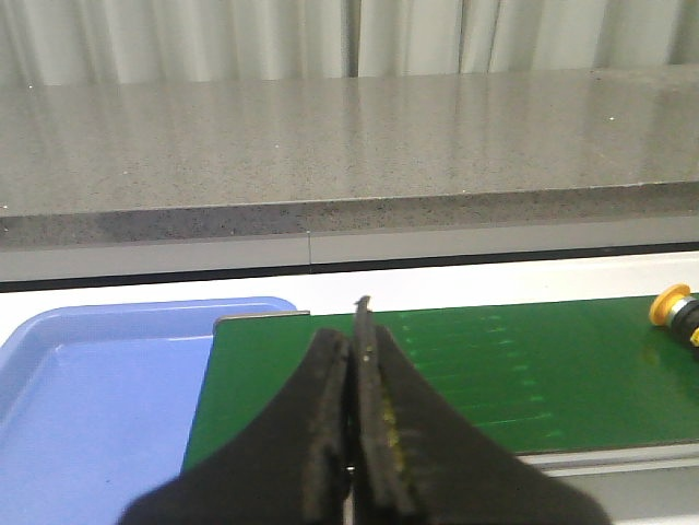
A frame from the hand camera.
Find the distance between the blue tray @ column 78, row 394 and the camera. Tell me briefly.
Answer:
From the lens, the blue tray @ column 78, row 394 is about 46.7 centimetres away.
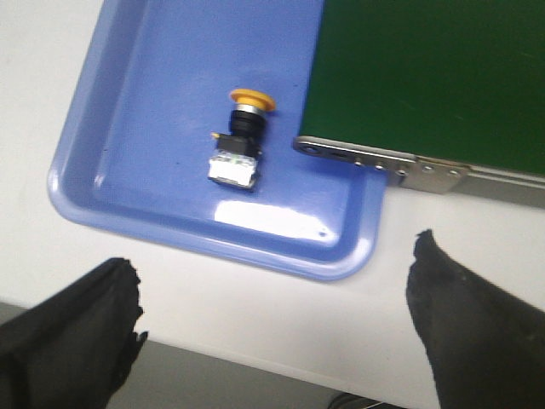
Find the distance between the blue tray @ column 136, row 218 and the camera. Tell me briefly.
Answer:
From the lens, the blue tray @ column 136, row 218 is about 33.1 centimetres away.
